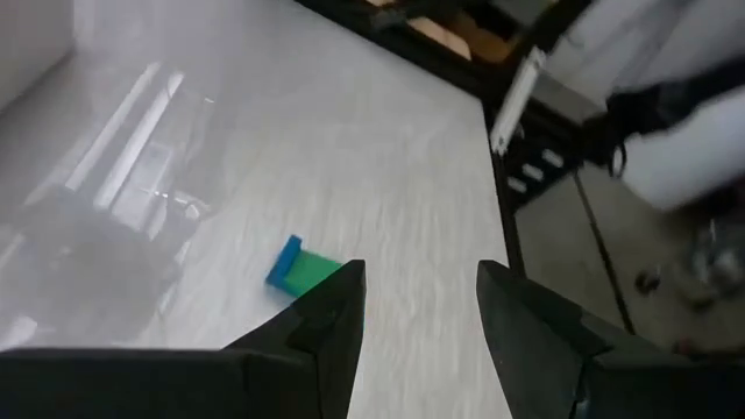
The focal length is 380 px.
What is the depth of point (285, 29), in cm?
46.1
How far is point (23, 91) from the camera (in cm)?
26.3
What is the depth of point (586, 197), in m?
2.328
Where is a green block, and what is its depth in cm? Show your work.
Location: (311, 269)
Edge pixels: (285, 286), (323, 257)
Span in pixels = sqrt((323 - 285)^2 + (286 - 257)^2) = 48 px
Actual span ≈ 3.4 cm
Depth = focal length * actual span / span in pixels = 380 * 3.4 / 48 = 26.9 cm
